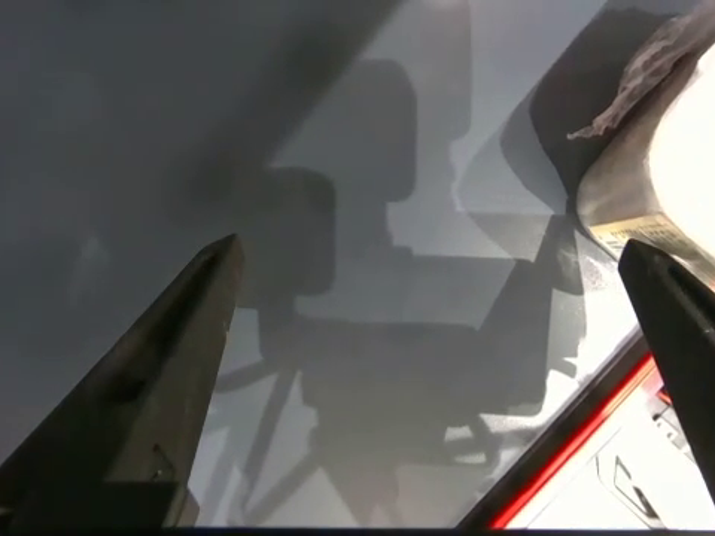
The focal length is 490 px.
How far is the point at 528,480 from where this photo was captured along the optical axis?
0.165 m

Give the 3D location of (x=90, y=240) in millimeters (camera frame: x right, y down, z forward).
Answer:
(-105, -11, 202)

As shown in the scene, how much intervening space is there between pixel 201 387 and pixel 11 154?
16.6 cm

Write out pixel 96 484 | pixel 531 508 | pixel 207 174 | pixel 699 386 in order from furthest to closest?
pixel 207 174
pixel 531 508
pixel 699 386
pixel 96 484

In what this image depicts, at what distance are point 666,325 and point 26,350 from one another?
22.8 cm

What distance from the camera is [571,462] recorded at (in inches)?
6.35

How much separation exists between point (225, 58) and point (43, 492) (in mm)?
164

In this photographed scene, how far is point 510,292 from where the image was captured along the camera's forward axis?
16.7 centimetres

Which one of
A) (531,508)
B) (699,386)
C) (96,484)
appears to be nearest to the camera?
(96,484)

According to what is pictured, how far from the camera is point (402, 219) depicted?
0.575ft

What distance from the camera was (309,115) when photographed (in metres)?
0.183

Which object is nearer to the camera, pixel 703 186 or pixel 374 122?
pixel 703 186

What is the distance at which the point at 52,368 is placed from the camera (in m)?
0.205

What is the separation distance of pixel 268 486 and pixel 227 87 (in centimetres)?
15.1

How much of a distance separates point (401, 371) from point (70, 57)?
17.9cm

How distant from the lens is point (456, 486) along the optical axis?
16.9 centimetres

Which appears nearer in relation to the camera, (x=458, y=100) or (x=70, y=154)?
(x=458, y=100)

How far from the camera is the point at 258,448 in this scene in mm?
185

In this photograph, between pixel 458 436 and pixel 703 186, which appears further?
pixel 458 436

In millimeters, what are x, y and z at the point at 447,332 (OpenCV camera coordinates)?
(32, 23, 171)

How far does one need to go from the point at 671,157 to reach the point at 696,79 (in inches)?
0.57

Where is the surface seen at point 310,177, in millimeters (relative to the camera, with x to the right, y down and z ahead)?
(-17, -33, 183)

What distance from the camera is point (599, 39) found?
0.520 feet
